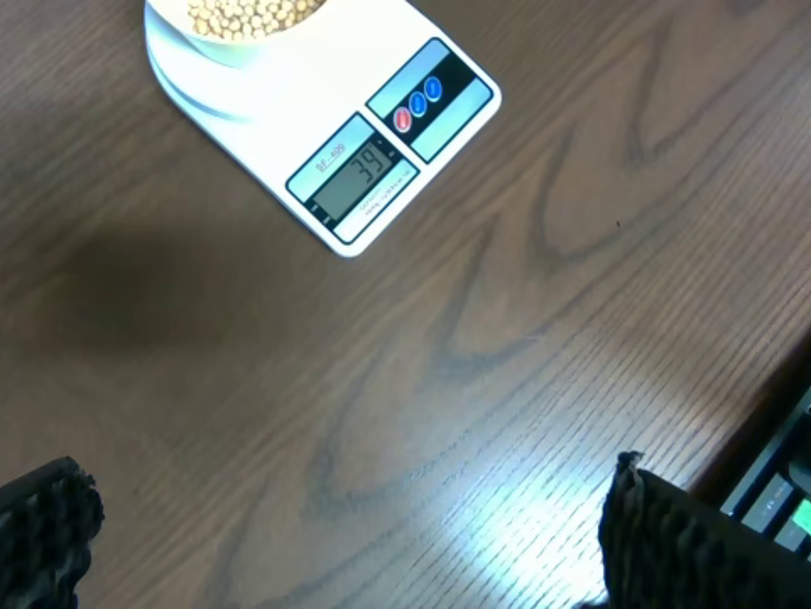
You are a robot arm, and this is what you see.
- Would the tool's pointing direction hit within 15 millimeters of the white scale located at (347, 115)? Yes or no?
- No.
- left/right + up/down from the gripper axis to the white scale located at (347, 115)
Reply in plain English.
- To line the gripper up with the white scale located at (347, 115) in its own frame, it should move 5 millimeters left and 27 millimeters up.
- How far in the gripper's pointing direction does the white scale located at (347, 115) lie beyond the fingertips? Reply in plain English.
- Along the gripper's pointing direction, the white scale located at (347, 115) lies ahead of the fingertips by 290 millimeters.
